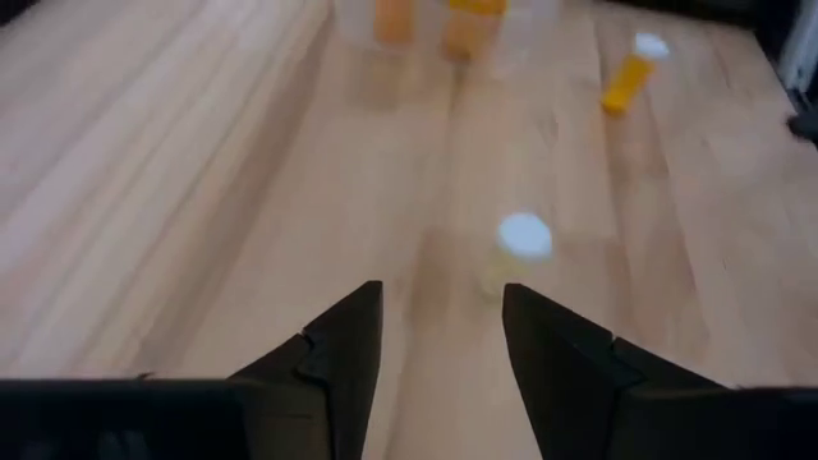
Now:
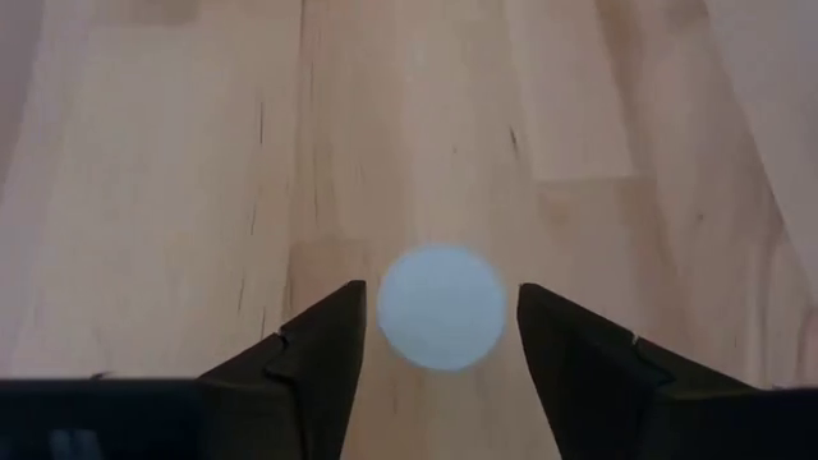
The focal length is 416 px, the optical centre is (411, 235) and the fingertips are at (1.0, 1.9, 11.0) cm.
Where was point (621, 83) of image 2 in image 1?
[615, 192]
